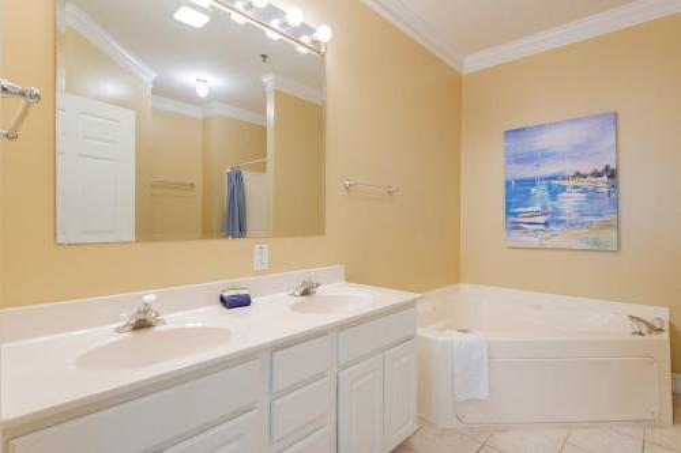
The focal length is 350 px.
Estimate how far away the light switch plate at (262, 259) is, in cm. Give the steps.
Edges: (260, 244), (260, 270)
True size ≈ 13.2 cm
Apparent size = 270 − 244 = 26 px
Distance from the camera = focal length × true size ÷ apparent size = 350 × 13.2 ÷ 26 = 177.7 cm
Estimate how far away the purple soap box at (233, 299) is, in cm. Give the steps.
Edges: (219, 299), (251, 296)
True size ≈ 13.8 cm
Apparent size = √((251 − 219)² + (299 − 296)²) = 32 px
Distance from the camera = focal length × true size ÷ apparent size = 350 × 13.8 ÷ 32 = 150.9 cm
